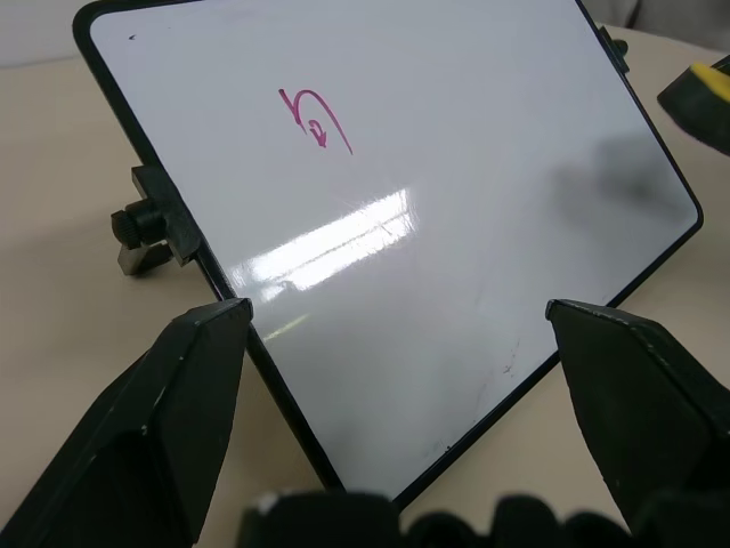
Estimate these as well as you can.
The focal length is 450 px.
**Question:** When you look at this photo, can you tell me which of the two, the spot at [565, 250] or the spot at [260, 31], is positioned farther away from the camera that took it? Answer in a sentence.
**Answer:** Measured from the camera, the farther of the spot at [565, 250] and the spot at [260, 31] is the spot at [565, 250].

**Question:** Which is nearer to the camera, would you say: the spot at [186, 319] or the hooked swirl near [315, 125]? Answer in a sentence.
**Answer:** Of the spot at [186, 319] and the hooked swirl near [315, 125], the shallower in depth is the spot at [186, 319].

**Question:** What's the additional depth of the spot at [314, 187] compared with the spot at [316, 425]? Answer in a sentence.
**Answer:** From the camera, the spot at [314, 187] is more distant than the spot at [316, 425] by 2.2 centimeters.

